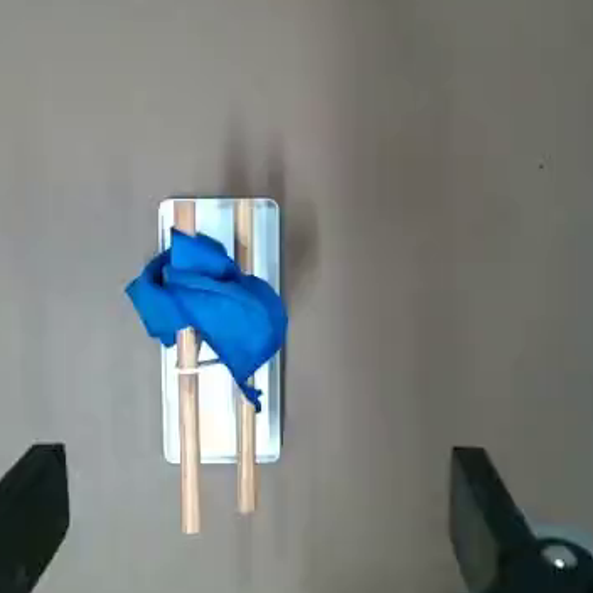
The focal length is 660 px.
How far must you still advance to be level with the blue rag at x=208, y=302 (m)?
about 0.285 m
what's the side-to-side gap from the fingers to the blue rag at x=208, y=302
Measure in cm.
5.7 cm to the left
